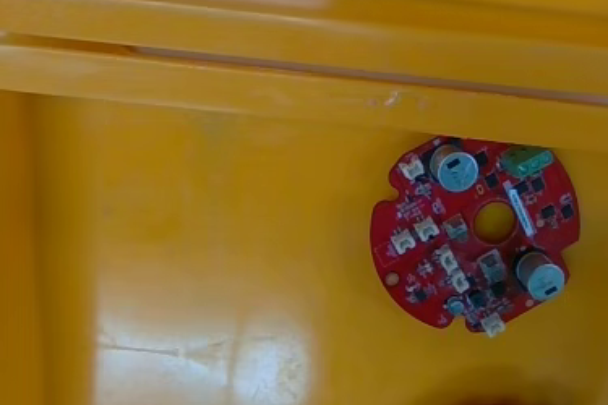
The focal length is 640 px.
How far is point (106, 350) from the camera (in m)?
0.296
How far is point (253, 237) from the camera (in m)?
0.279
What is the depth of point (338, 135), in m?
0.265
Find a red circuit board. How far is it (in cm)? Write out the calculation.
Pixel: (412, 271)
Endpoints: (371, 223), (566, 246)
Apparent size = √((566 − 371)² + (246 − 223)²) = 196 px
Real size ≈ 8.7 cm
Distance from the camera = focal length × real size ÷ apparent size = 640 × 8.7 ÷ 196 = 28.4 cm
